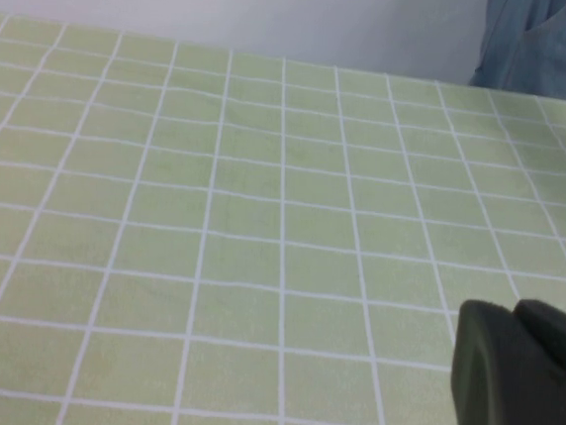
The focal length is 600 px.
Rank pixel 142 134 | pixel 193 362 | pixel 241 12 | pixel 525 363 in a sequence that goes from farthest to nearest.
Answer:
1. pixel 241 12
2. pixel 142 134
3. pixel 193 362
4. pixel 525 363

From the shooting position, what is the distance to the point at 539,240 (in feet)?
1.29

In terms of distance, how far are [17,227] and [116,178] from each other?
0.230 feet

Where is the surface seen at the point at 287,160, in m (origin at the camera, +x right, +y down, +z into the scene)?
(0.003, -0.037, 0.431)

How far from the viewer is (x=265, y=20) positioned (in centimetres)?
69.0

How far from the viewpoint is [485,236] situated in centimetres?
39.1

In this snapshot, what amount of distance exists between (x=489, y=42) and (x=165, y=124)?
1.410 feet

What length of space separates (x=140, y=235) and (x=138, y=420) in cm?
12.0

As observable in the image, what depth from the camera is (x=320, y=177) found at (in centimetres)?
41.9

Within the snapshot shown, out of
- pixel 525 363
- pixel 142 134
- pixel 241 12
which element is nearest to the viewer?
pixel 525 363

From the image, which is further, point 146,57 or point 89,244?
point 146,57

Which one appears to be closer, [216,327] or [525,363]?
[525,363]

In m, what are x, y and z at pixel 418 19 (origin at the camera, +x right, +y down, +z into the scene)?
(0.155, -0.223, 0.697)

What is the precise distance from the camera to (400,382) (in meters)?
0.30

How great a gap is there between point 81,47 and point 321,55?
0.970 ft

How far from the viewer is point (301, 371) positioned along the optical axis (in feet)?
0.97

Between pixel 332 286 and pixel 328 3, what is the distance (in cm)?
44.0

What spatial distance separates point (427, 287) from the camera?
0.35 meters

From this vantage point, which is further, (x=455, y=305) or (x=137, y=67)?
(x=137, y=67)

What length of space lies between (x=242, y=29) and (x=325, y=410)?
0.52 m

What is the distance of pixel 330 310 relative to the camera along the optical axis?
0.33 metres

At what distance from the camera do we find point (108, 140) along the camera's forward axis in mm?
427

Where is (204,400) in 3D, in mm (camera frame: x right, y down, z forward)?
(-37, 88, 278)
